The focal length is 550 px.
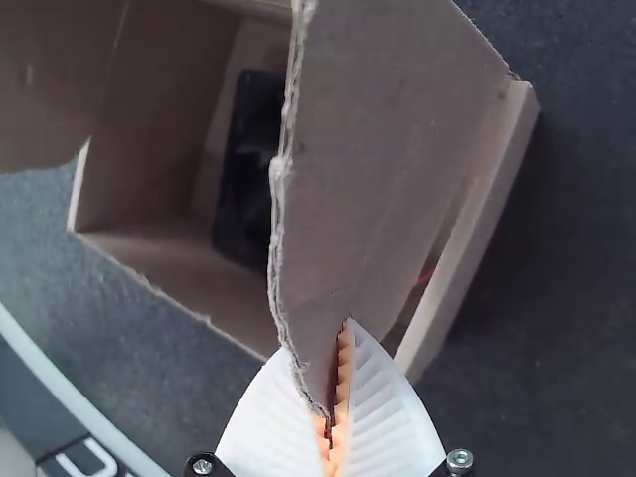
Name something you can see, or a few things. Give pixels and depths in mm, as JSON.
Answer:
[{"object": "dark fan", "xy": [247, 168], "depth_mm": 267}]

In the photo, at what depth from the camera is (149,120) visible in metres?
0.257

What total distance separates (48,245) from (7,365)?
0.530 ft

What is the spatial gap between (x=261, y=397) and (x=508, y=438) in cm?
18.5

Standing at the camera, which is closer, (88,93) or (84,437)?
(88,93)

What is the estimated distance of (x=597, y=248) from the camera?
223 mm

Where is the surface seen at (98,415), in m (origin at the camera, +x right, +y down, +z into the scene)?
(-0.190, 0.139, 0.404)

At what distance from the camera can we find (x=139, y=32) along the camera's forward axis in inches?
8.75

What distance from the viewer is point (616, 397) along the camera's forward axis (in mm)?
226

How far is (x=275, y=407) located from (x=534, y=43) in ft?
0.652

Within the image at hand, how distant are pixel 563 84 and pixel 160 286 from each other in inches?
7.94

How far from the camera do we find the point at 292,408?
118 mm

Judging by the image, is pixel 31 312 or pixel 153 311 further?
pixel 31 312

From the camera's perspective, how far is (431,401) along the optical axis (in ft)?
0.889

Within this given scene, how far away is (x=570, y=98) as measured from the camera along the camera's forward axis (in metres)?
0.217

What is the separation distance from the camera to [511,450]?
0.836ft

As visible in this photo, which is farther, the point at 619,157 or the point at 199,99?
the point at 199,99

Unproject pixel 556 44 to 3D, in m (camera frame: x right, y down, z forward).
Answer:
(0.107, -0.096, 0.215)
